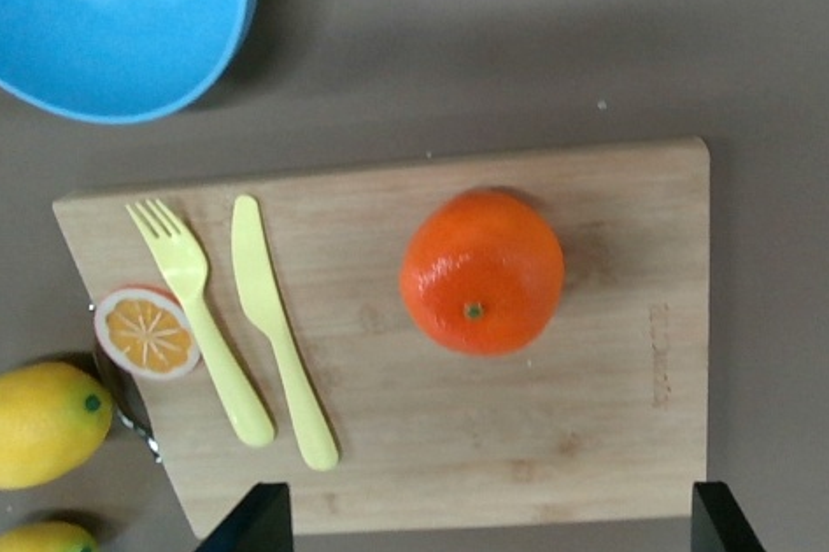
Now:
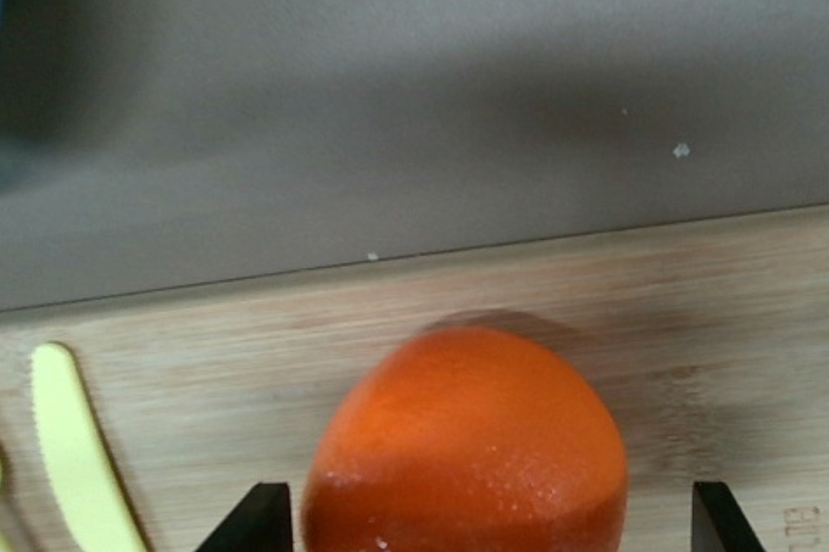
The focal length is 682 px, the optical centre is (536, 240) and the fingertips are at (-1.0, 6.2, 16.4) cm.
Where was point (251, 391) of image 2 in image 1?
[358, 227]
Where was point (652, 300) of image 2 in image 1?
[582, 184]
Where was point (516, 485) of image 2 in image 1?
[512, 261]
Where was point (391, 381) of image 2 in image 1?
[450, 210]
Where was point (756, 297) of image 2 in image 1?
[636, 184]
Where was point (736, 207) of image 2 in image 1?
[629, 136]
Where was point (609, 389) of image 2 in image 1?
[558, 232]
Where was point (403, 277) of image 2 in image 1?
[449, 165]
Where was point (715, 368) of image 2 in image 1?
[613, 223]
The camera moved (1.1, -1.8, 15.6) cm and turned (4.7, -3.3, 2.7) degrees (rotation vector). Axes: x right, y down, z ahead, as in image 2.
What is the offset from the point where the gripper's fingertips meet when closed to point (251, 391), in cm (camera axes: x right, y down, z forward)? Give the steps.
Match in image 1: (358, 227)
Lens distortion: small
With the camera's turn undone = (358, 227) rotated by (-4.7, 3.3, -2.7) degrees = (400, 290)
Disparity in x = 400 - 251 = 149 px
Pixels from centre = 400 - 536 = -136 px
Depth = (focal length · move right - pixels from centre · move ahead) / disparity = (682 · 1.1 - (-136) · 15.6) / 149 = (750.2 - (-2121.6)) / 149 = 2871.8 / 149 = 19.3 cm
Right of the camera = (x - centre x) · depth / focal length = (251 - 536) · 19.3 / 682 = -8.1 cm
Down from the camera = (y - centre y) · depth / focal length = (391 - 240) · 19.3 / 682 = 4.3 cm
From the fingertips = (right, down, depth) - fingertips = (-8.1, 4.3, 19.3) - (-1.0, 6.2, 16.4) = (-7.1, -1.9, 2.9) cm
If I closed now, would that point be between the fingertips? no
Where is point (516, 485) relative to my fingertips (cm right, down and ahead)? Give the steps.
Match in image 1: (512, 261)
Lens distortion: small
With the camera's turn undone = (512, 261) rotated by (-4.7, 3.3, -2.7) degrees = (554, 317)
Disparity in y = 317 - 485 = -168 px
Pixels from centre = 317 - 240 = 77 px
Depth = (focal length · move down - pixels from centre · move ahead) / disparity = (682 · (-1.8) - 77 · 15.6) / (-168) = (-1227.6 - 1201.2) / (-168) = -2428.8 / (-168) = 14.5 cm
Right of the camera = (x - centre x) · depth / focal length = (516 - 536) · 14.5 / 682 = -0.4 cm
Down from the camera = (y - centre y) · depth / focal length = (485 - 240) · 14.5 / 682 = 5.2 cm
From the fingertips = (right, down, depth) - fingertips = (-0.4, 5.2, 14.5) - (-1.0, 6.2, 16.4) = (0.6, -1.0, -1.9) cm
If I closed now, would that point be between the fingertips? maybe
